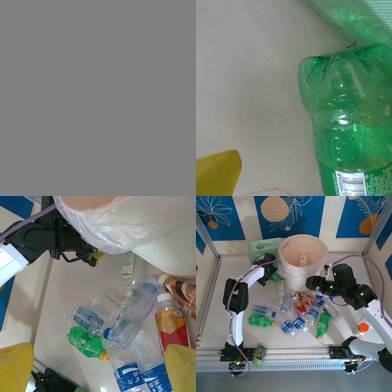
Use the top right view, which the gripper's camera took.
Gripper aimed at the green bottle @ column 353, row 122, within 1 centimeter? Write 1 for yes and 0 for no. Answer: 0
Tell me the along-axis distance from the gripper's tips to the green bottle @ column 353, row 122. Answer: 0.011 meters
